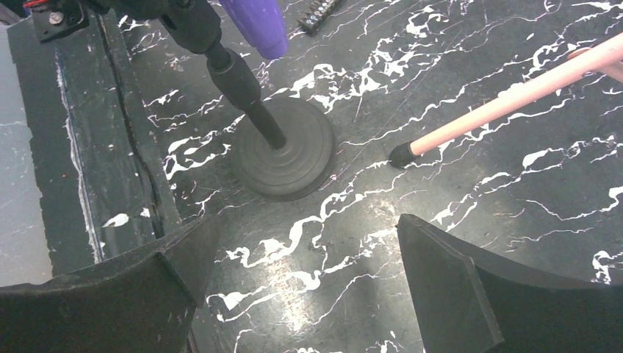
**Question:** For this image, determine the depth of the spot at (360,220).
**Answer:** That's 305 mm.

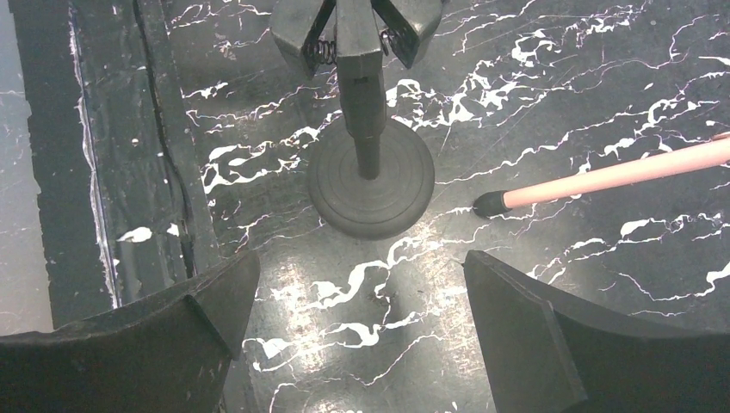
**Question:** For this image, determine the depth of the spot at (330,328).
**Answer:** That's 304 mm.

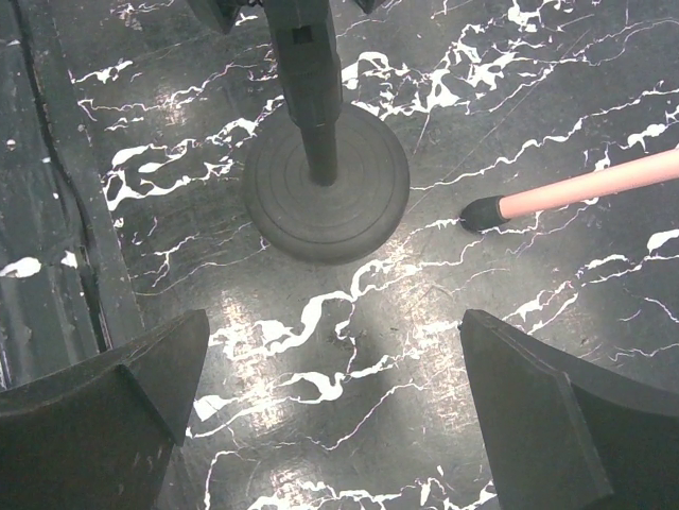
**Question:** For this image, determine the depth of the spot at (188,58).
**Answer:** That's 328 mm.

